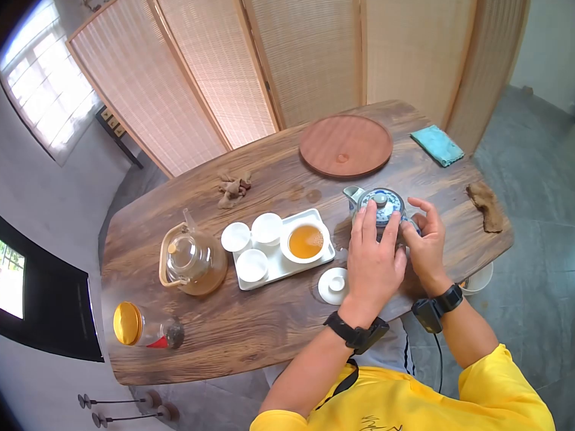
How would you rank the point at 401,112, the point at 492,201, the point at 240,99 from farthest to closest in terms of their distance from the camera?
the point at 240,99, the point at 401,112, the point at 492,201

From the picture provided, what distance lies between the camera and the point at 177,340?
16.55 inches

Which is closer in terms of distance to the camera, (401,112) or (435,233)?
(435,233)

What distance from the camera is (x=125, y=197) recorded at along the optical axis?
1942mm

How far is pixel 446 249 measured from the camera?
0.399m

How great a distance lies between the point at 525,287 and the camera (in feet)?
2.303

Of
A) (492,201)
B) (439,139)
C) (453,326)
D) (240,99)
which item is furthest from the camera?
(240,99)

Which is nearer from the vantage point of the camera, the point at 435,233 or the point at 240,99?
the point at 435,233

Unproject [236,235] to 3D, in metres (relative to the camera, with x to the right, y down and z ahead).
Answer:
(-0.105, 0.040, 0.469)

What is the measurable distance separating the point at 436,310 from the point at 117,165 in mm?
2577

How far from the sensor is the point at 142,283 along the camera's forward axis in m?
0.536

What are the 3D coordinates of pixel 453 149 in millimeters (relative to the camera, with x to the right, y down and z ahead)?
(449, -192, 503)

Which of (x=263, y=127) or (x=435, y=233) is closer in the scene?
(x=435, y=233)

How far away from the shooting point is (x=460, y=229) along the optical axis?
411 millimetres

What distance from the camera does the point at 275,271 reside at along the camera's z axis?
46.2 cm

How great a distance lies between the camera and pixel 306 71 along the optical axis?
35.54 inches

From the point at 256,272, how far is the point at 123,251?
51.2 centimetres

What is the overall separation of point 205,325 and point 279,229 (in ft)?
0.883

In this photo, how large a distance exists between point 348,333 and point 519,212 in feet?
5.086

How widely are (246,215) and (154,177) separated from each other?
76.62 inches

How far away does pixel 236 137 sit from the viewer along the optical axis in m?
1.344

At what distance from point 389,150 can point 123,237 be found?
33.67 inches

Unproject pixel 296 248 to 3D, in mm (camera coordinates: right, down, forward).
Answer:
(17, 63, 436)
